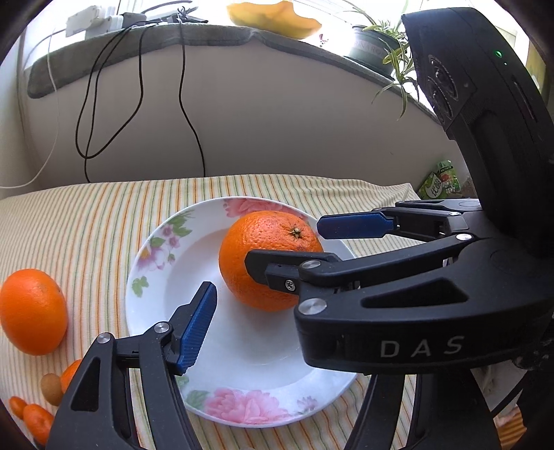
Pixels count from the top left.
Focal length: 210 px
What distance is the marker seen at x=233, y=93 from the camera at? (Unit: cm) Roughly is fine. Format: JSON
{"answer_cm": null}
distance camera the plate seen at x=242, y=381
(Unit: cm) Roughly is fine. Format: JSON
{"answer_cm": 11}
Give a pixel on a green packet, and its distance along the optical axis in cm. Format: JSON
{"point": [440, 180], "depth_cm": 58}
